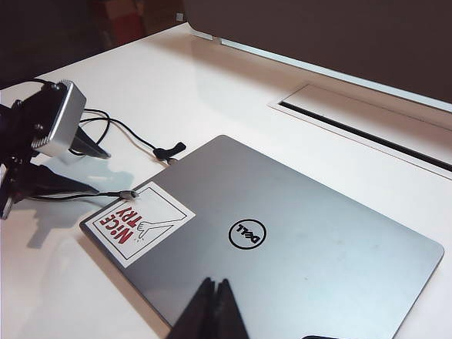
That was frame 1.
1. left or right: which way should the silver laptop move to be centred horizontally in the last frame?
Left.
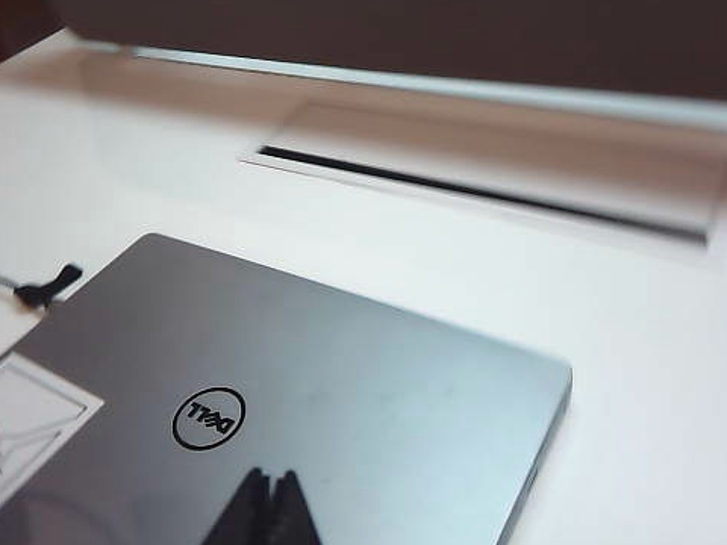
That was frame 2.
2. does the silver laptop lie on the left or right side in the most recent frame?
Left.
